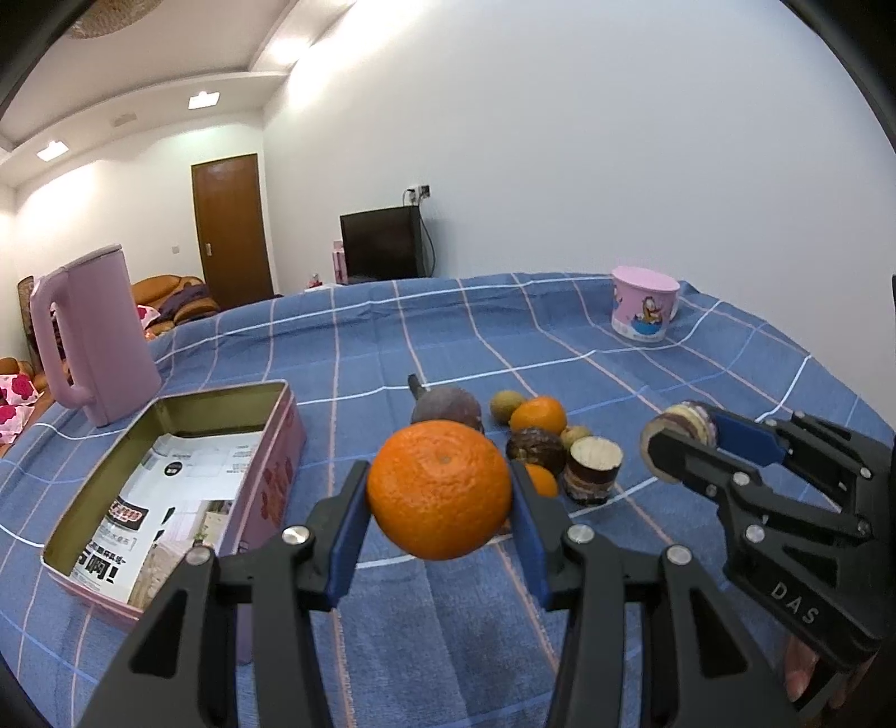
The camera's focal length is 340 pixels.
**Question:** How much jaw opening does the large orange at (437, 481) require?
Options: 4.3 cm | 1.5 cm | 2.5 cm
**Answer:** 4.3 cm

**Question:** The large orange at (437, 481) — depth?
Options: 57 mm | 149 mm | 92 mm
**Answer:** 92 mm

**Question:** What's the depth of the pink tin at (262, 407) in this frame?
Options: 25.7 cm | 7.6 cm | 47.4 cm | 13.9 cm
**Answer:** 25.7 cm

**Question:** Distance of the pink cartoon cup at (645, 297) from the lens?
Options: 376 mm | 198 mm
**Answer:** 376 mm

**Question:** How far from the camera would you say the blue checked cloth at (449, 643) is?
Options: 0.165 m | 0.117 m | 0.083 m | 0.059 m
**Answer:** 0.117 m

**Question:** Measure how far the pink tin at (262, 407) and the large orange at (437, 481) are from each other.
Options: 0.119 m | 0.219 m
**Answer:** 0.219 m

